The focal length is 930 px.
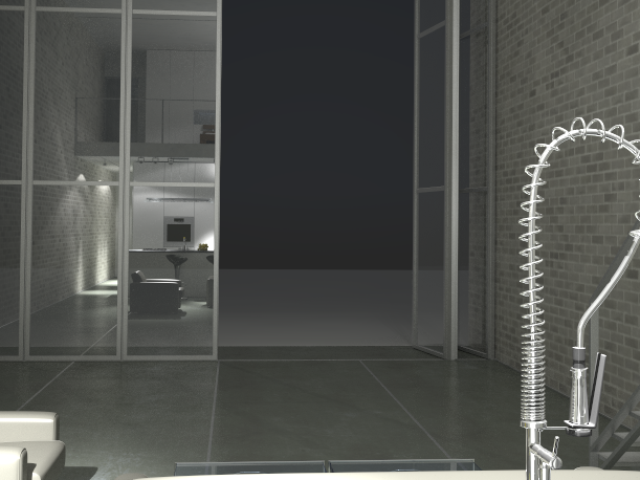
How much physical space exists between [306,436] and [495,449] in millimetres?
1379

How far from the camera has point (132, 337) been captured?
34.8 feet

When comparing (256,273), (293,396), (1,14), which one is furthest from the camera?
(256,273)

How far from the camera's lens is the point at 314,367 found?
10280mm

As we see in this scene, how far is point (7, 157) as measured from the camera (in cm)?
1044

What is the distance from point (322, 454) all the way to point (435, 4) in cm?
664

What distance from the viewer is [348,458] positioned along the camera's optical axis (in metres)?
6.31

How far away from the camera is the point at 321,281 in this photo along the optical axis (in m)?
25.8

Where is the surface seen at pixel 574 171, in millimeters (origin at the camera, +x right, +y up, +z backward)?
(2319, 626, -8454)

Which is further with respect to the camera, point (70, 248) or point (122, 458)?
point (70, 248)

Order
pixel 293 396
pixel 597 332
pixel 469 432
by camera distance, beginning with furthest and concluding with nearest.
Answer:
pixel 293 396 → pixel 469 432 → pixel 597 332

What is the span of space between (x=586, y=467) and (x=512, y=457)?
2418 mm

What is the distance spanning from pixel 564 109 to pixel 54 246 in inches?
226

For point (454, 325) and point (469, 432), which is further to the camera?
point (454, 325)

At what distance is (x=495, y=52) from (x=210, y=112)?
347cm

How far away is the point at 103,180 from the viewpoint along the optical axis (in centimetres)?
1055

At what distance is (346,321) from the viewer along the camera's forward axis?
1521 cm

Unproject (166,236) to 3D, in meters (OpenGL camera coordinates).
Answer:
(-1.76, 0.04, -10.62)

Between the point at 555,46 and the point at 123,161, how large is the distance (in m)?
4.90

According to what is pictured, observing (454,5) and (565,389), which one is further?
(454,5)

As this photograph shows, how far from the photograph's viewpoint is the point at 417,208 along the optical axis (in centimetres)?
1182

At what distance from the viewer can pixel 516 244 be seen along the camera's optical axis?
33.4 feet

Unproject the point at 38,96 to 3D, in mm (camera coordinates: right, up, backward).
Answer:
(-3194, 1621, -10459)
